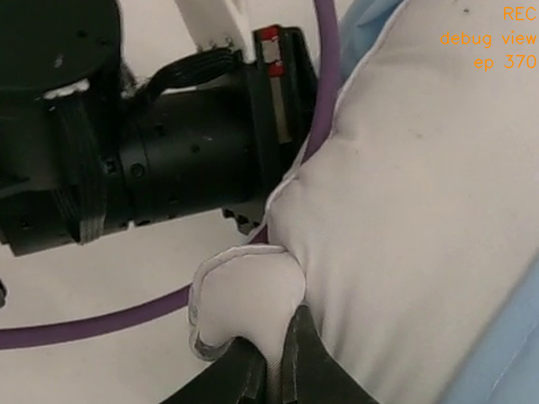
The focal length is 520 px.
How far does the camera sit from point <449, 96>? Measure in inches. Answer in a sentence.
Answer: Point <449, 96> is at a depth of 7.8 inches.
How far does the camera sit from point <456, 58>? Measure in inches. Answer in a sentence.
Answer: By my estimate, point <456, 58> is 8.2 inches from the camera.
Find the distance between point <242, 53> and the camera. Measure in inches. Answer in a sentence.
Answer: The distance from the camera to point <242, 53> comes out to 8.3 inches.
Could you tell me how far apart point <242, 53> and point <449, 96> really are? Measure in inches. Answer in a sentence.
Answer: The real-world distance between point <242, 53> and point <449, 96> is approximately 3.2 inches.
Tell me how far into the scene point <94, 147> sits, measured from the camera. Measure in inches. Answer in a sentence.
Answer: From the viewpoint of this photo, point <94, 147> is 6.8 inches away.
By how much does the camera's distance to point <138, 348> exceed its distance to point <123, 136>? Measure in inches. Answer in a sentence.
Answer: Behind point <123, 136>, at a greater camera distance, sits point <138, 348>, by 7.6 inches.
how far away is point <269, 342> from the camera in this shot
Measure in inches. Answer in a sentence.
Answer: From where the picture was taken, point <269, 342> is about 4.3 inches away.
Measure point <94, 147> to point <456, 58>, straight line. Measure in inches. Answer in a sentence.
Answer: In the real scene, point <94, 147> and point <456, 58> are separated by 5.5 inches, point to point.
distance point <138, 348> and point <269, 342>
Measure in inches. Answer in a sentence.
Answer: Point <138, 348> and point <269, 342> are 11.9 inches apart.
